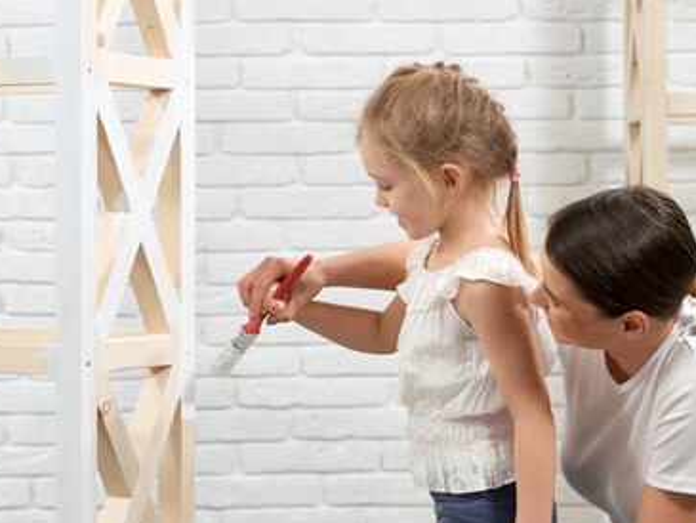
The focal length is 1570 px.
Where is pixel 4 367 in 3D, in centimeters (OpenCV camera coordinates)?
(-49, 15, 219)

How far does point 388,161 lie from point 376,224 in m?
1.21

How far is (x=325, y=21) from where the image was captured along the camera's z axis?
3.37 m

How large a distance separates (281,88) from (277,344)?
0.55m

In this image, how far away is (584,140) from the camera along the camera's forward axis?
340 centimetres

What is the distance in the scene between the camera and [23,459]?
337 centimetres

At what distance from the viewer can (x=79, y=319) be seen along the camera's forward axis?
7.07 ft

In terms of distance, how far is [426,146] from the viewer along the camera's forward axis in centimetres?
216

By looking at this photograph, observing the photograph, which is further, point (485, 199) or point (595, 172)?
point (595, 172)

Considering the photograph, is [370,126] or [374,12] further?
[374,12]

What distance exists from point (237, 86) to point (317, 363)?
2.04 feet

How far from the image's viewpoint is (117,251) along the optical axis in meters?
2.28

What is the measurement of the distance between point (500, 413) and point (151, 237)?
1.97 ft

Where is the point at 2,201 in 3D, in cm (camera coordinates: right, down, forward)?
(-74, -13, 335)

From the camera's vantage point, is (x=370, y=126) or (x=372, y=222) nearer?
(x=370, y=126)

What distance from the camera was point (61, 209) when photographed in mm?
2147

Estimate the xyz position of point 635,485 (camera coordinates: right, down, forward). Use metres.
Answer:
(0.39, 0.31, 2.17)

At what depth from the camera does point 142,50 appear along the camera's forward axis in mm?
3369

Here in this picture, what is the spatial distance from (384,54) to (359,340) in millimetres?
1049

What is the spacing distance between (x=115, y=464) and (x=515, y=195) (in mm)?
699

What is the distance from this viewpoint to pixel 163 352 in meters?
2.44
